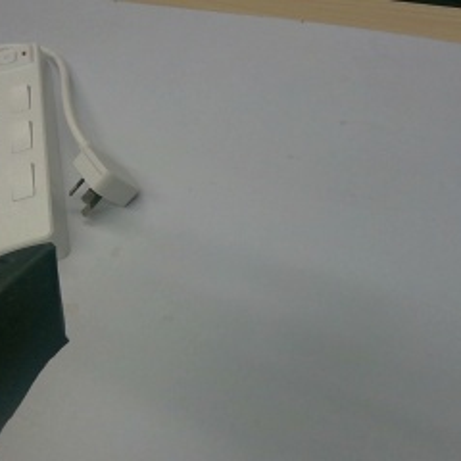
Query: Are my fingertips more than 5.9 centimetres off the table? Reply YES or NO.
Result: YES
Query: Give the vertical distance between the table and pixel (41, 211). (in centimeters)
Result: 2.6 centimetres
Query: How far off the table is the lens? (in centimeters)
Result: 22.0 centimetres
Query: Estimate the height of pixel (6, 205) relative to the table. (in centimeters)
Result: 2.5 centimetres
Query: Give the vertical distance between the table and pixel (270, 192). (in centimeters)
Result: 0.0 centimetres
